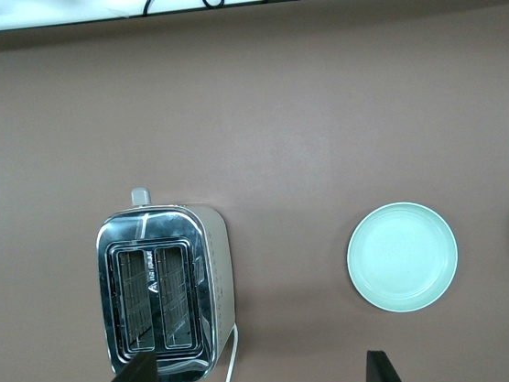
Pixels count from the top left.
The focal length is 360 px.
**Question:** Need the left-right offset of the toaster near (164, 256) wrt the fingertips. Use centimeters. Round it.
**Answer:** Around 16 cm to the left.

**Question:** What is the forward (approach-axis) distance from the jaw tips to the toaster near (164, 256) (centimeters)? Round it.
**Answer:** About 32 cm, forward only.

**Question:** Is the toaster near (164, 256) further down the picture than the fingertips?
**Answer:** No.

